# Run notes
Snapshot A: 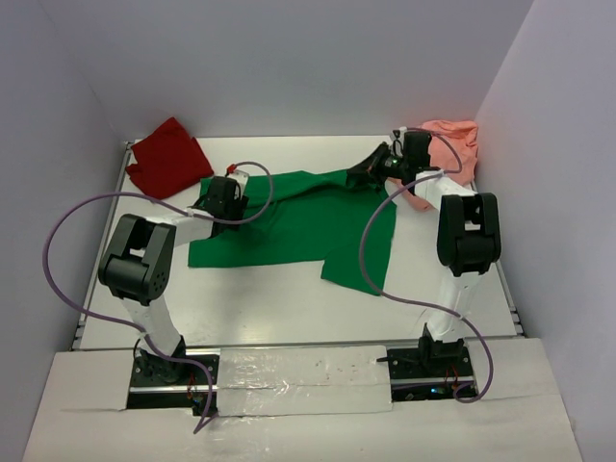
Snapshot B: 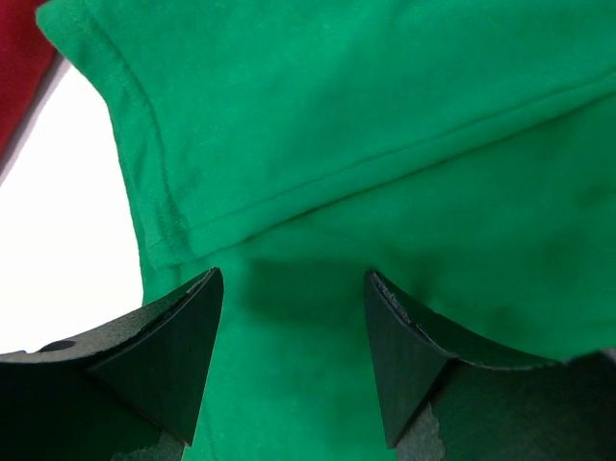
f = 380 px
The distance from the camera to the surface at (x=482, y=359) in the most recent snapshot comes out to 6.6 cm.
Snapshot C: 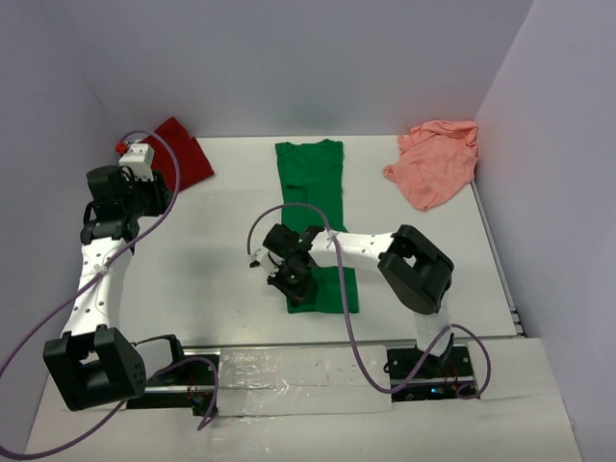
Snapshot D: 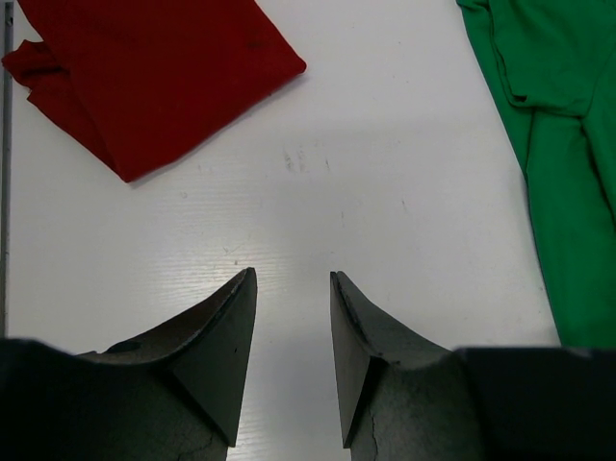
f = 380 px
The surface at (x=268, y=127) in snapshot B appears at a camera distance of 14.9 cm.
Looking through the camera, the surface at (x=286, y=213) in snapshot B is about 15.0 cm away.
